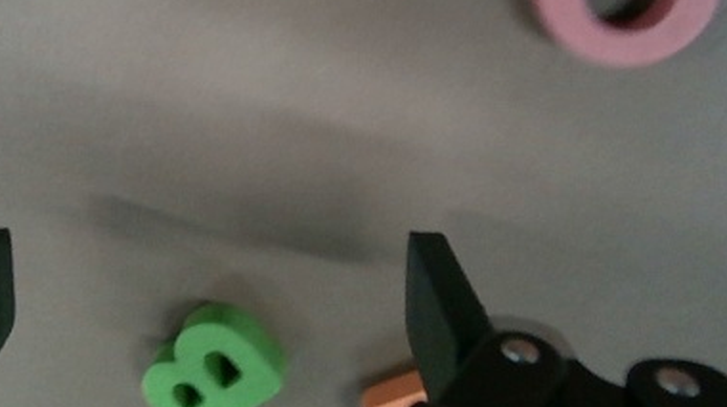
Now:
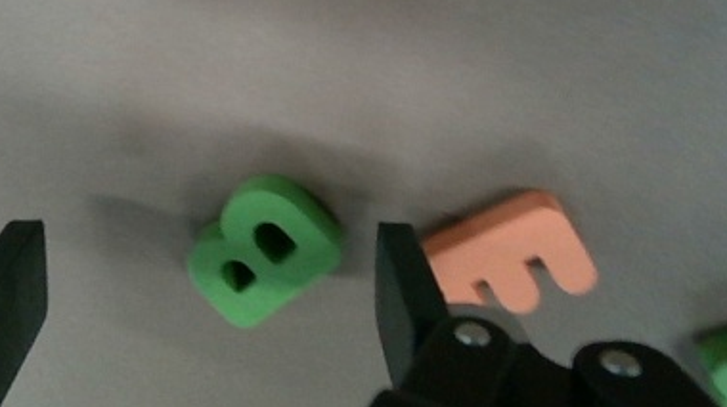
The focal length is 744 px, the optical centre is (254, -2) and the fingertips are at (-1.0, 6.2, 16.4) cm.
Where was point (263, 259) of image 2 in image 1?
[211, 383]
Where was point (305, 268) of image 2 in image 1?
[248, 393]
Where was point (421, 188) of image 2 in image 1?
[359, 338]
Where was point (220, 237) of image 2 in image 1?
[173, 361]
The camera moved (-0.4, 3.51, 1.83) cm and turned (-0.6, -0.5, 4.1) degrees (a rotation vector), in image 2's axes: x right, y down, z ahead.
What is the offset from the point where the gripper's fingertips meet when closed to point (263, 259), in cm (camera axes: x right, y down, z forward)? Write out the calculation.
Same point in image 1: (211, 383)
Lens distortion: small
Without the rotation = (211, 383) rotated by (0.6, 0.5, -4.1) degrees = (245, 375)
Shift in y = 375 - 259 = 116 px
Pixels from centre = 375 - (-2) = 377 px
Depth = (focal length · move down - pixels from centre · move ahead) / shift = (744 · 3.51 - 377 · 1.83) / 116 = (2611.44 - 689.91) / 116 = 1921.53 / 116 = 16.6 cm
Right of the camera = (x - centre x) · depth / focal length = (263 - 254) · 16.6 / 744 = 0.2 cm
Down from the camera = (y - centre y) · depth / focal length = (259 - (-2)) · 16.6 / 744 = 5.8 cm
From the fingertips = (right, down, depth) - fingertips = (0.2, 5.8, 16.6) - (-1.0, 6.2, 16.4) = (1.2, -0.4, 0.2) cm
Would closing now pinch that exact spot? yes
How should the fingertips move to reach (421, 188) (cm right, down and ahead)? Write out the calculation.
Same point in image 1: (359, 338)
Lens distortion: small
Without the rotation = (359, 338) rotated by (0.6, 0.5, -4.1) degrees = (389, 321)
Shift in y = 321 - 188 = 133 px
Pixels from centre = 321 - (-2) = 323 px
Depth = (focal length · move down - pixels from centre · move ahead) / shift = (744 · 3.51 - 323 · 1.83) / 133 = (2611.44 - 591.09) / 133 = 2020.35 / 133 = 15.2 cm
Right of the camera = (x - centre x) · depth / focal length = (421 - 254) · 15.2 / 744 = 3.4 cm
Down from the camera = (y - centre y) · depth / focal length = (188 - (-2)) · 15.2 / 744 = 3.9 cm
From the fingertips = (right, down, depth) - fingertips = (3.4, 3.9, 15.2) - (-1.0, 6.2, 16.4) = (4.4, -2.3, -1.2) cm
Would closing now pinch that exact spot? no
